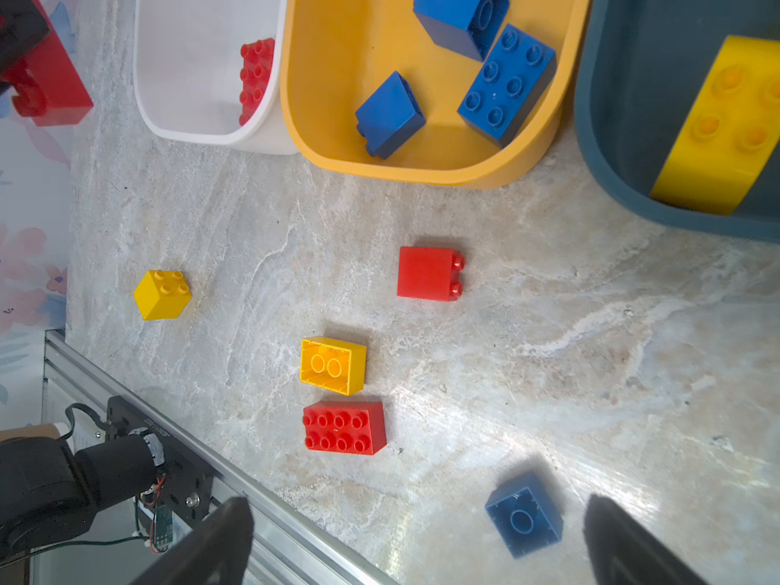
Which horizontal side of the robot's hand does the blue lego @ (516,73) occupy in the photo? right
What 3D move in camera directions (left/right, up/down, forward/back) takes the red lego @ (345,428) to the position of the yellow-orange container @ (348,40)? right: 0.008 meters, up: 0.251 meters and back: 0.027 meters
can you tell me if the red lego @ (345,428) is down or up from the blue lego @ (516,73) in the picture? down
